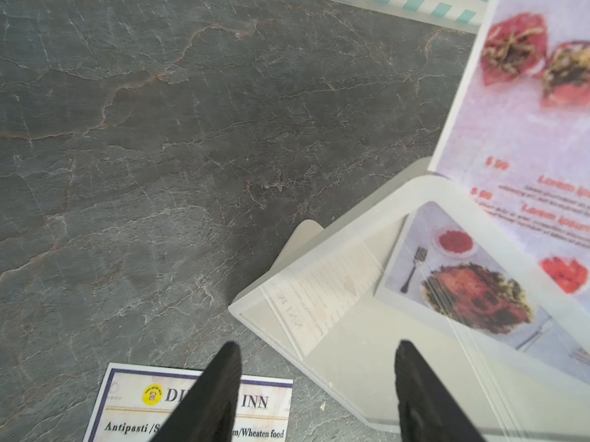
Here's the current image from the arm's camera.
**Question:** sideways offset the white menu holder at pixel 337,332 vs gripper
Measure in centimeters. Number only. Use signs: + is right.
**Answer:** +1.4

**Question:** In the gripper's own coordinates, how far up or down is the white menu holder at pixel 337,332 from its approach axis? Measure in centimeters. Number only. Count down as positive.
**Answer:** +7.8

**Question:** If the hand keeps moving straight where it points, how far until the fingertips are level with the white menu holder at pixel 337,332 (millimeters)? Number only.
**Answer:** 73

